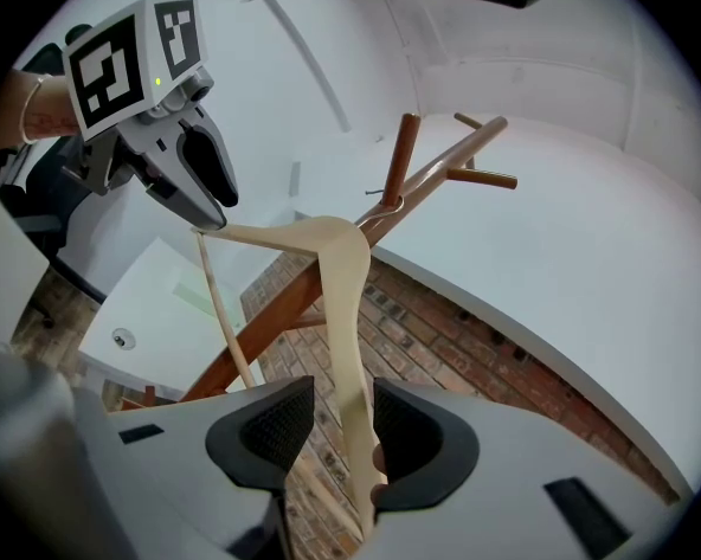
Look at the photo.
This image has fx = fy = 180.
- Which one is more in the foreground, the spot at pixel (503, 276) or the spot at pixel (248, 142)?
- the spot at pixel (503, 276)
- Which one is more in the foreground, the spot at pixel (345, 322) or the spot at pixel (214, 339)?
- the spot at pixel (345, 322)
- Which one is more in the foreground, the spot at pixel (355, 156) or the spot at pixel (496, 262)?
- the spot at pixel (496, 262)
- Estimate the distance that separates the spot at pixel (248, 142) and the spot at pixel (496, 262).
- 125 centimeters
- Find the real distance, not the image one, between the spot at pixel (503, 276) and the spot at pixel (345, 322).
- 43 centimeters
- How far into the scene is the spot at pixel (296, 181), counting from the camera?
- 104 centimeters
